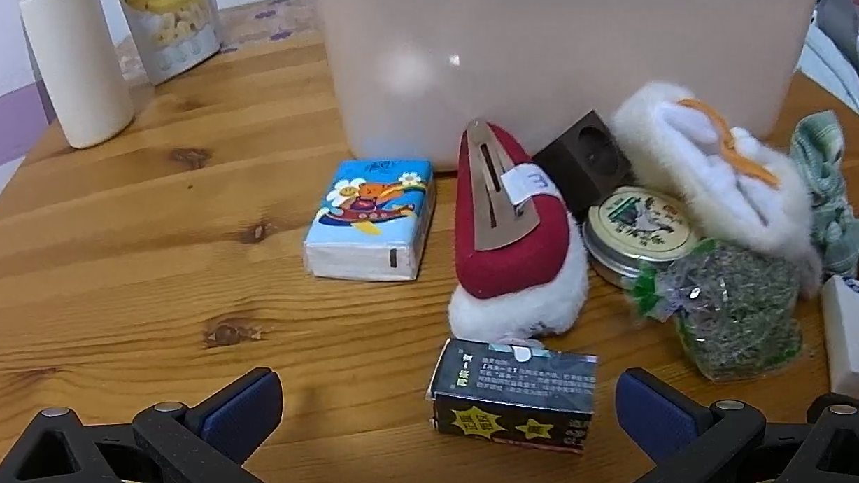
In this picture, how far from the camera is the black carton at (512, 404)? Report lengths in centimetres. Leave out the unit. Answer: 15.2
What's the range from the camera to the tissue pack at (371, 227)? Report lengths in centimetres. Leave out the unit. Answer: 21.6
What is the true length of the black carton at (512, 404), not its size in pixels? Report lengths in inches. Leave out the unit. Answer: 2.0
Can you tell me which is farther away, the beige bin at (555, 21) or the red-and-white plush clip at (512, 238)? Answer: beige bin
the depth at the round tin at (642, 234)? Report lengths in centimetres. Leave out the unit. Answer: 20.9
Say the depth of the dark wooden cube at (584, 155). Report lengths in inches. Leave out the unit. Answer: 8.6
